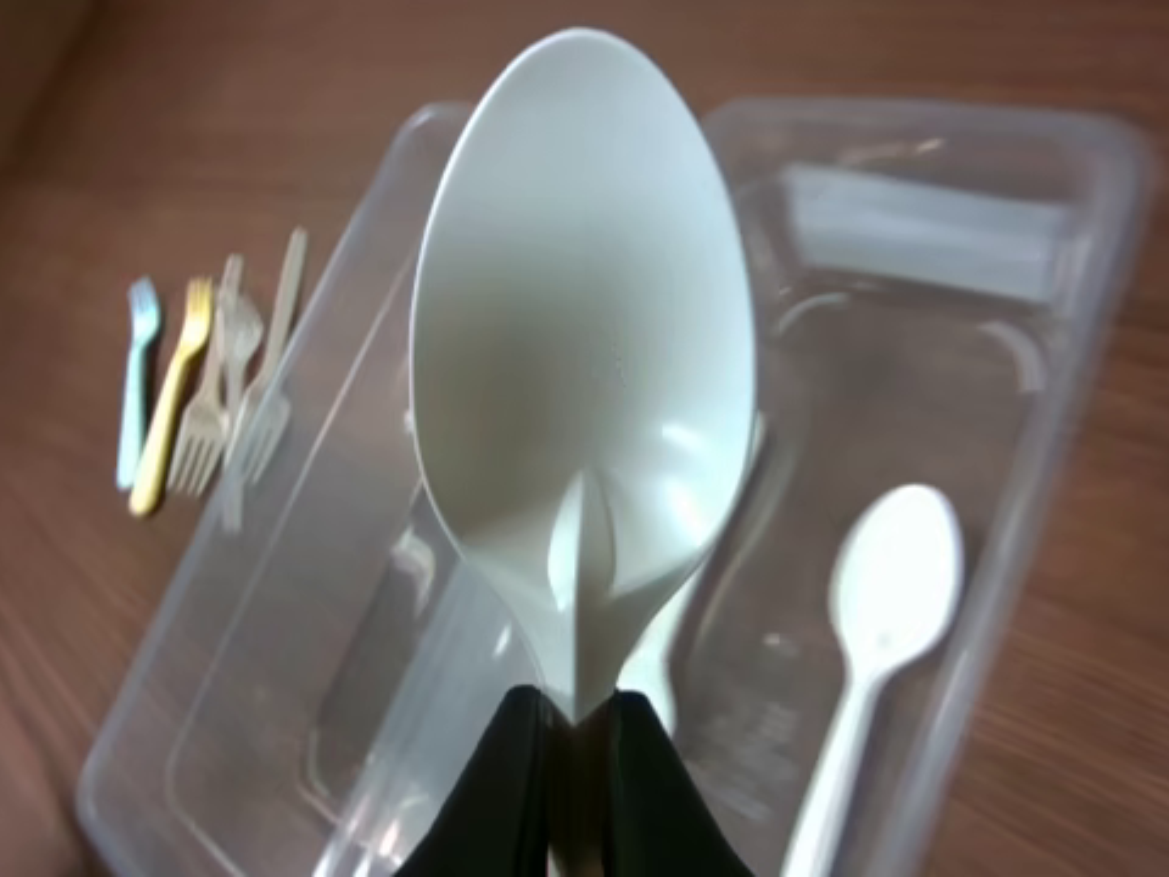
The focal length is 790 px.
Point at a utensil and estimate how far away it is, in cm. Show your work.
Position in the image: (198, 300)
Opposite edges: (141, 516), (207, 281)
Span in the image = √((207 - 141)² + (516 - 281)²) = 244 px
Real span ≈ 16.2 cm
Depth = focal length · real span / span in the image = 790 · 16.2 / 244 = 52.5 cm
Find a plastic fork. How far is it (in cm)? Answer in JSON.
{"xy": [203, 429], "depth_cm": 48.7}
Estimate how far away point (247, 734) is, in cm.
39.4
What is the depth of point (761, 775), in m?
0.28
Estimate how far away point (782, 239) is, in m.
0.31
